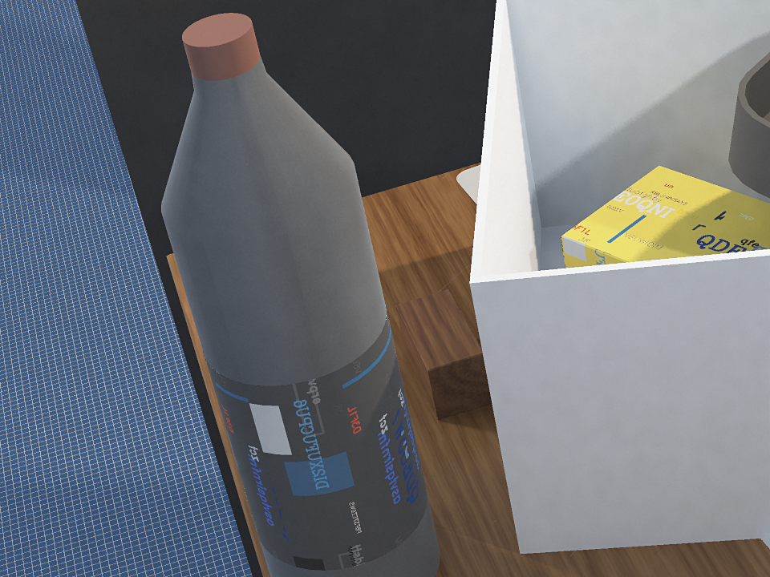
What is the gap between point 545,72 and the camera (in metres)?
1.065

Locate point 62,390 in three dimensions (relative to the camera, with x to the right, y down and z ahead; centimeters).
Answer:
(-43.9, 13.9, 239.5)

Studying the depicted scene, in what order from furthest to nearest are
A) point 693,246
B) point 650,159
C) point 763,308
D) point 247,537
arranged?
point 247,537, point 650,159, point 693,246, point 763,308

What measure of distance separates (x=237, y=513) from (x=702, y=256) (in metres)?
0.965

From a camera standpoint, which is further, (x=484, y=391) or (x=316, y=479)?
(x=484, y=391)

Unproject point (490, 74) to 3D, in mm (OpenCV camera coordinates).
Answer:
(57, -116, 958)

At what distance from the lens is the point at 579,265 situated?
1005 mm

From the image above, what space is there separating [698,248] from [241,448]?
295mm

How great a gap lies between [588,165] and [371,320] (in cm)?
34.4

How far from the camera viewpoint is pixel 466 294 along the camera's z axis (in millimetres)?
1090

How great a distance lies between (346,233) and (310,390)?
7.6 cm

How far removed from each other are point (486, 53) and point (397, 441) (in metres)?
0.713

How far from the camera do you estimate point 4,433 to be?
7.672 ft

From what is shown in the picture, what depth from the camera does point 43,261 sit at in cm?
268.2

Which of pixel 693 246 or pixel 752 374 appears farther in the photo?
pixel 693 246

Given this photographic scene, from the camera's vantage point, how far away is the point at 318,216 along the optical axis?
749mm

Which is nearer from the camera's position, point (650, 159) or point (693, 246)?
point (693, 246)

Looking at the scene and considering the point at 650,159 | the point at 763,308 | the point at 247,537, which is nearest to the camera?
the point at 763,308

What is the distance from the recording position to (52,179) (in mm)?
2891

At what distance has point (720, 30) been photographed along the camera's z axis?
3.406 ft

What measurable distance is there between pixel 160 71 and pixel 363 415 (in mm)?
678

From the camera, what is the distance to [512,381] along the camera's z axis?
2.722 feet

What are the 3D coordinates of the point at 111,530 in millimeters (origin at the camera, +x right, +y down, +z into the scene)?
(-332, 294, 2138)
